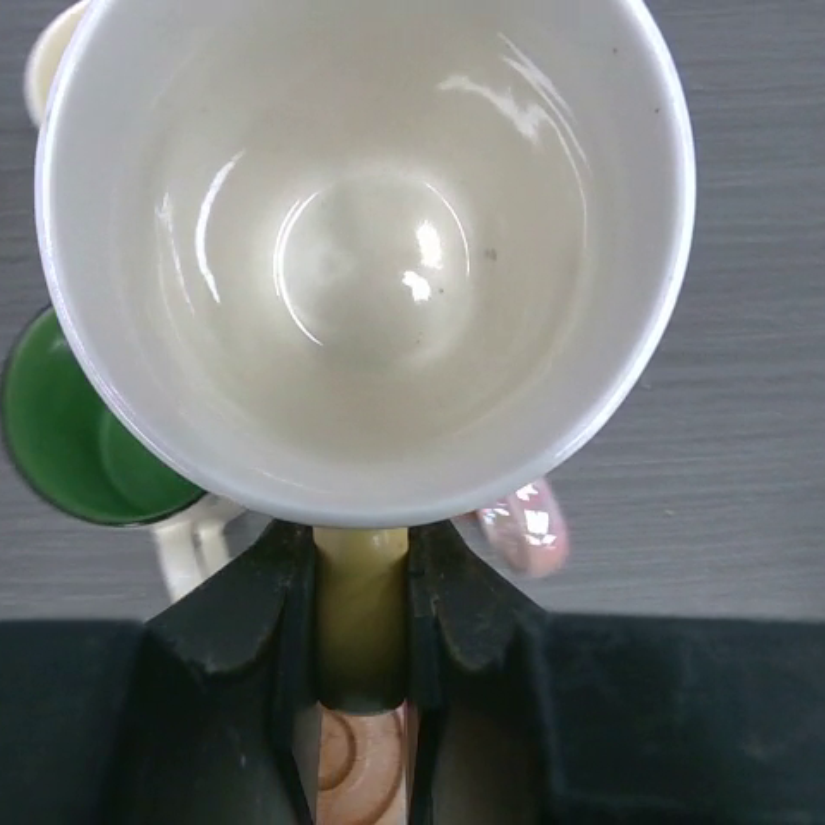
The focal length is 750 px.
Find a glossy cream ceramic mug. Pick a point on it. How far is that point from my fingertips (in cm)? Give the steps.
Where the fingertips would meet: pixel (360, 506), depth ≈ 14.9 cm
Glossy cream ceramic mug: pixel (365, 189), depth ≈ 13.1 cm
Forward = object depth - fingertip depth = 13.1 - 14.9 = -1.8 cm
Right of the fingertips ≈ 0.1 cm
Down from the fingertips ≈ -5.8 cm
Straight-line distance = √(forward² + right² + down²) = √((-1.8)² + 0.1² + (-5.8)²) = 6.1 cm
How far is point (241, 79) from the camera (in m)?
0.112
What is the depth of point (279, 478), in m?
0.098
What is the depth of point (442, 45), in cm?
10.9
